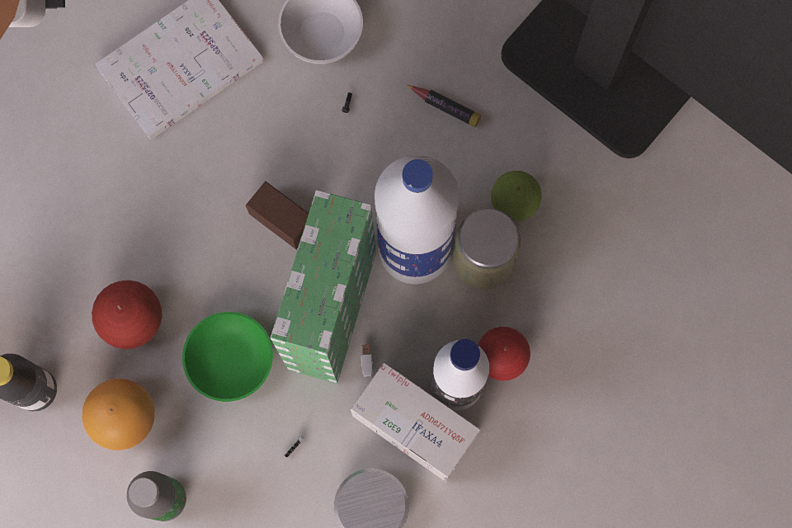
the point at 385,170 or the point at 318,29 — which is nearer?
the point at 385,170

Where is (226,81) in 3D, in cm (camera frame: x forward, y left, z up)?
(166.0, 20.9, 22.5)

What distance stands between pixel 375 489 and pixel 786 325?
52.6 cm

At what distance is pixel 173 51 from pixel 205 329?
354 millimetres

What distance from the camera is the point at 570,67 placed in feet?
5.463

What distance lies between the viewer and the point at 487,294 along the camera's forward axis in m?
1.612

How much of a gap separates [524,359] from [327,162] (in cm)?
34.4

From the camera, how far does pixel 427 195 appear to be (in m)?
1.346

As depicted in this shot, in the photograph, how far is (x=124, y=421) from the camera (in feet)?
4.947

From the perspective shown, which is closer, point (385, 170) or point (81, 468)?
point (385, 170)

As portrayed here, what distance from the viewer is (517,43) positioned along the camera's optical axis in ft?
5.488

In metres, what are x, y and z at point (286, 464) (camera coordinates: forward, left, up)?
(1.568, 0.127, -0.234)

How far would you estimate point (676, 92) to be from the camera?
1657 millimetres

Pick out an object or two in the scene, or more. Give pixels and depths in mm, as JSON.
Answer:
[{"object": "bowl", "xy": [227, 356], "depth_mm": 1593}, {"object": "plug", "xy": [366, 361], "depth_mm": 1581}]

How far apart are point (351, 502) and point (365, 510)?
0.019m

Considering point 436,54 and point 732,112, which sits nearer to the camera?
point 732,112

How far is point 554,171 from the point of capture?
1.646 m

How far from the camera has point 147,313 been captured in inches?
60.79
